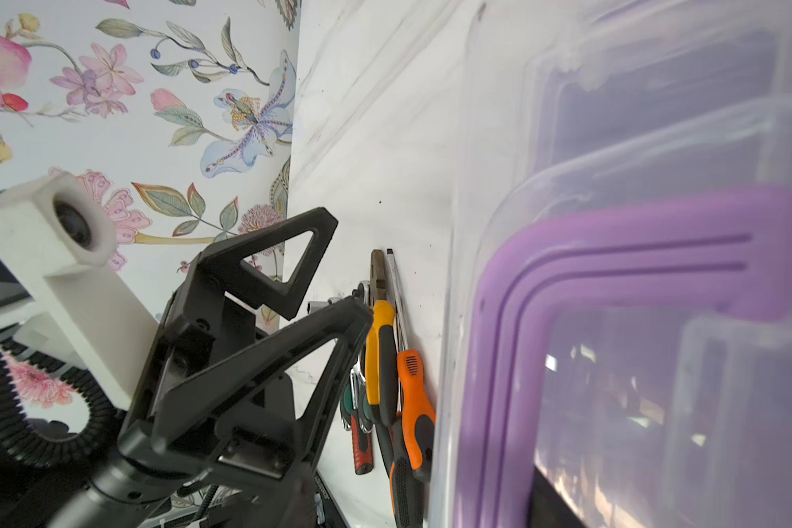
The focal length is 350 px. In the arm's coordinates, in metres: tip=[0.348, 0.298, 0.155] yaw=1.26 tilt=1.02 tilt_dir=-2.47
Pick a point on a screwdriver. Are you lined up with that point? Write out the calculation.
Screwdriver: at (416, 407)
Where the gripper would land if it went straight down: (630, 396)
Gap right in the picture ≈ -0.160 m
Gap up in the picture ≈ -0.040 m
Picture right, in the arm's axes = (cos(yaw), sin(yaw)) = (cos(1.26), sin(1.26)) = (0.306, 0.952)
Picture up, in the arm's axes = (-sin(yaw), cos(yaw)) = (-0.952, 0.306)
Move = gap right × picture right + gap up × picture up = -0.160 × (0.306, 0.952) + (-0.040) × (-0.952, 0.306) = (-0.011, -0.165) m
Goal = tip + move = (0.348, 0.298) + (-0.011, -0.165) = (0.337, 0.133) m
Length of the move = √((-0.011)² + (-0.165)²) = 0.165 m
Lined up (within 0.02 m)? 0.165 ≥ 0.02, so no
